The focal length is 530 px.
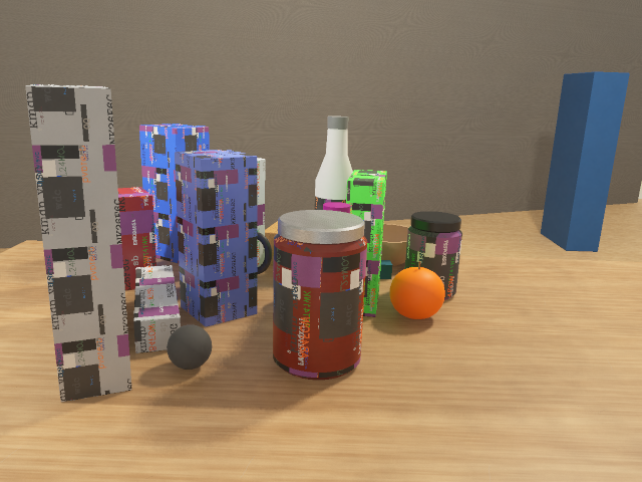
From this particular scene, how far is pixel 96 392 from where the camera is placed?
1.541ft

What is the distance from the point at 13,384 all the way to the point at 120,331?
0.12m

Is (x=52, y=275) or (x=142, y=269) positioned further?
(x=142, y=269)

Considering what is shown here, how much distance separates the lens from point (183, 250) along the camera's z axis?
63.6 centimetres

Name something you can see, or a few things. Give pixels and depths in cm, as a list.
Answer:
- box (217, 234): 59.5 cm
- jar (318, 293): 48.0 cm
- ball (189, 346): 50.0 cm

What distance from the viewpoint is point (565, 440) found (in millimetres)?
432

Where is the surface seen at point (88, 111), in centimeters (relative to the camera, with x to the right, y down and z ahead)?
(-17.8, -9.9, 41.0)

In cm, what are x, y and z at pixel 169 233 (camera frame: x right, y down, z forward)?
(-23.5, -1.2, 82.7)

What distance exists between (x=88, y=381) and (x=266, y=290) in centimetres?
30.1

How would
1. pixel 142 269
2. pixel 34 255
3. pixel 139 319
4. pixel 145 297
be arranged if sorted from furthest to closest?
pixel 34 255 > pixel 142 269 > pixel 145 297 > pixel 139 319

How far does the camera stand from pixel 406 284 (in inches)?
24.82

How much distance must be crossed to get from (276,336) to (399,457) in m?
0.17

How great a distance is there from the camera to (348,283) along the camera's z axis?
0.49m

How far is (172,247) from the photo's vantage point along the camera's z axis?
83.0cm

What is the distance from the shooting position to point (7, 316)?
2.049ft

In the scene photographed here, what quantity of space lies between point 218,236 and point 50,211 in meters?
0.20

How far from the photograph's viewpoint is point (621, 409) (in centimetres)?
47.9

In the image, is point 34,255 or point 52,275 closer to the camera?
point 52,275
